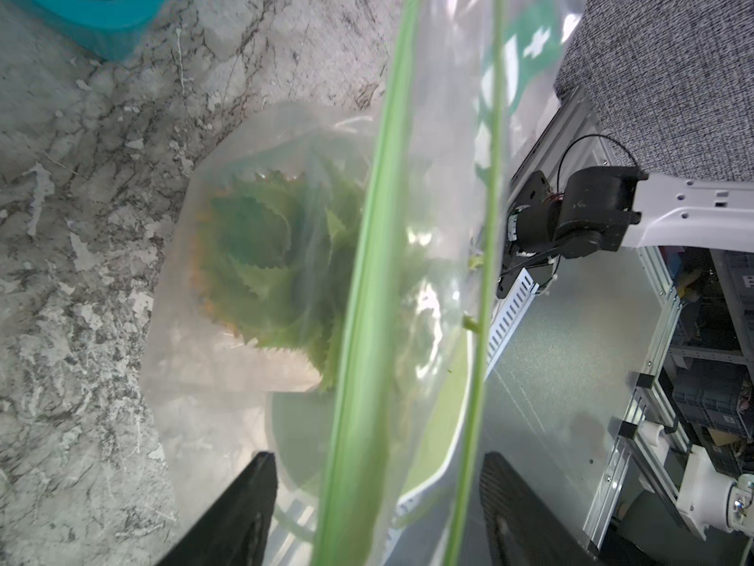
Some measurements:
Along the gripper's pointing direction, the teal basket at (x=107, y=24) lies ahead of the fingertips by 0.138 meters.
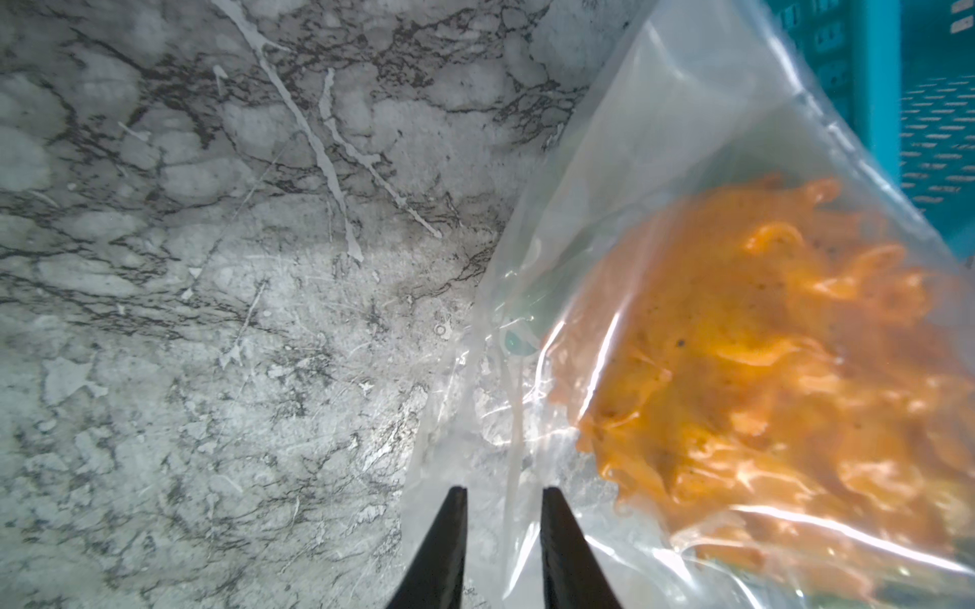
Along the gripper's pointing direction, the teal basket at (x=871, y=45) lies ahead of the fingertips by 0.050 meters.
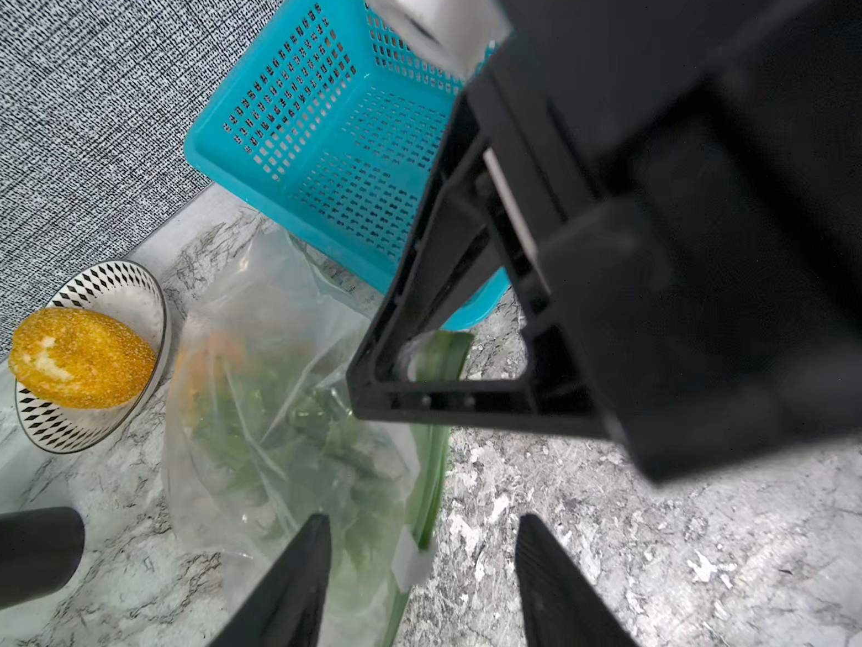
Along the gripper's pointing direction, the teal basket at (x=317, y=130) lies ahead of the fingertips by 0.421 meters.
